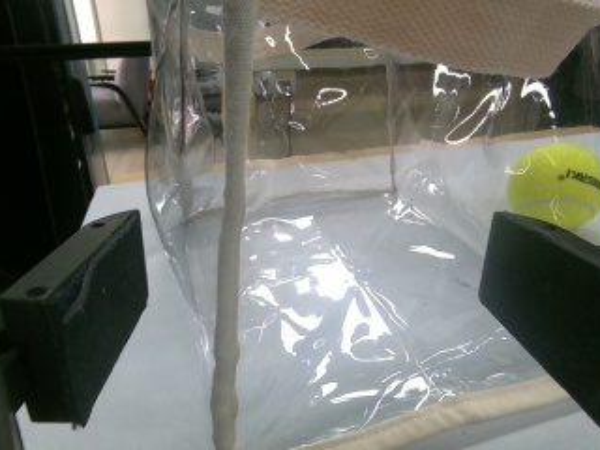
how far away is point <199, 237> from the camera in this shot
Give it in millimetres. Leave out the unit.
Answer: 322
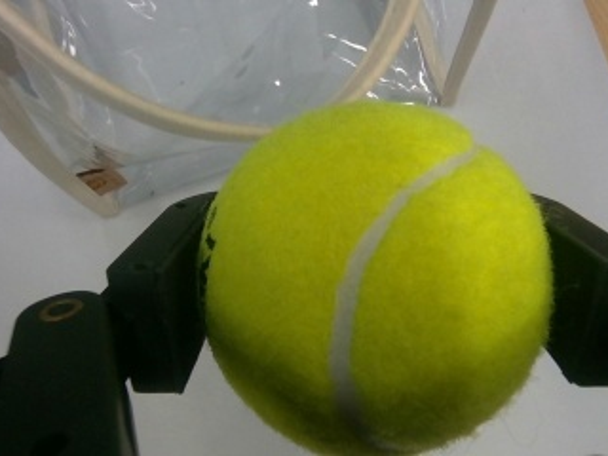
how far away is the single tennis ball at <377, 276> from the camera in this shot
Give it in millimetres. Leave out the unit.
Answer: 61
